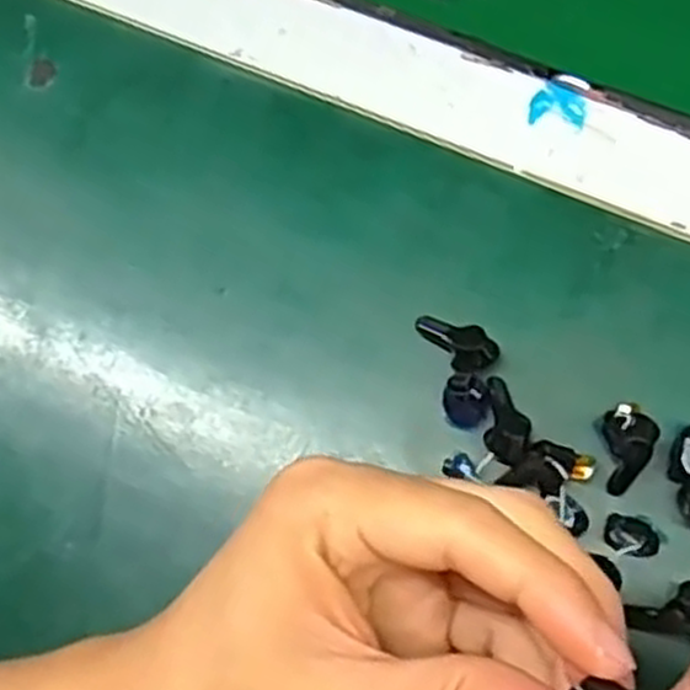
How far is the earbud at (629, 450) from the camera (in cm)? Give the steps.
Endpoints: (619, 403), (629, 487)
Real span ≈ 2.8 cm
Span in pixels = √((629 − 619)² + (487 − 403)²) = 85 px
Focal length ≈ 950 px
Depth = focal length × real span ÷ span in pixels = 950 × 2.8 ÷ 85 = 31.3 cm
